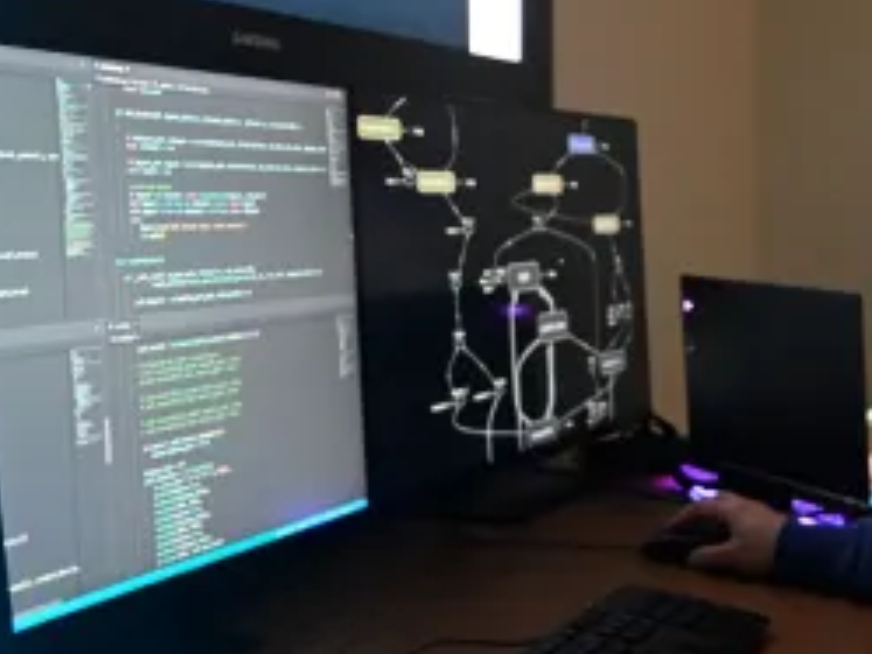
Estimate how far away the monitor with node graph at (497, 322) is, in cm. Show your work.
Edges: (431, 96), (431, 495)
Actual size ≈ 36.5 cm
Size in the image = 495 − 96 = 399 px
Focal length ≈ 1450 px
Distance = focal length × actual size / size in the image = 1450 × 36.5 / 399 = 132.6 cm
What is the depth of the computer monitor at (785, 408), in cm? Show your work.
Edges: (773, 282), (773, 500)
Actual size ≈ 21.5 cm
Size in the image = 500 − 282 = 218 px
Distance = focal length × actual size / size in the image = 1450 × 21.5 / 218 = 143.0 cm
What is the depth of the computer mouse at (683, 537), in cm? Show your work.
Edges: (649, 560), (716, 520)
Actual size ≈ 6.9 cm
Size in the image = √((716 − 649)² + (560 − 520)²) = 78 px
Distance = focal length × actual size / size in the image = 1450 × 6.9 / 78 = 128.3 cm
